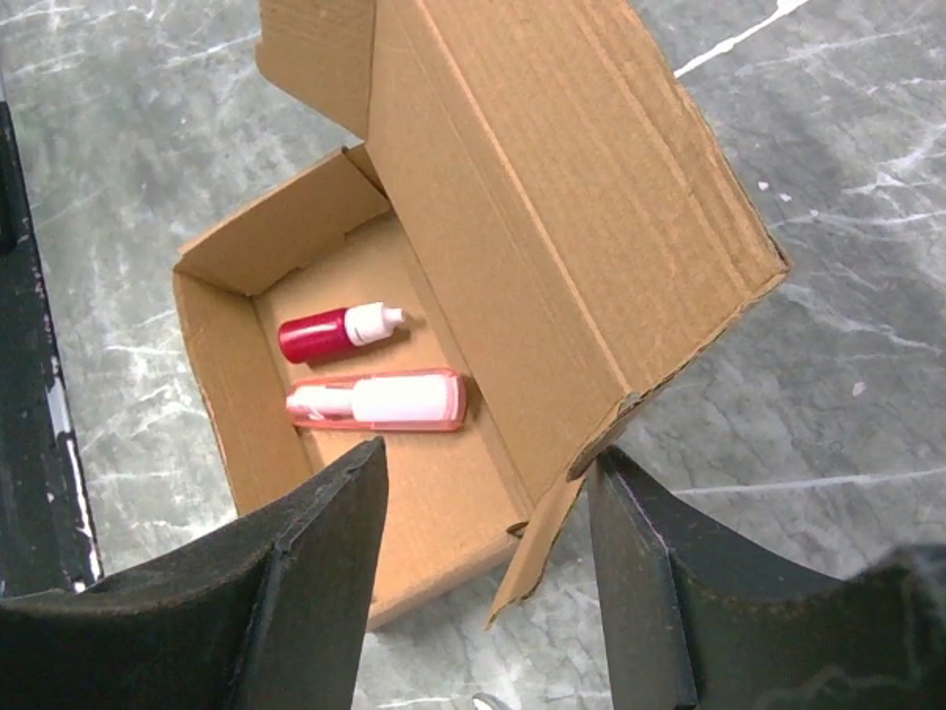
So is the small red bottle near [332, 331] left of the fingers, or right of them?
A) left
B) right

A)

Should the hand be moved left or right to match up with the box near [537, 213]?
A) right
B) left

A)

How far away along the pointing direction is the box from the gripper fingertips?
A) 147 mm
B) 57 mm
C) 91 mm
D) 35 mm

B)

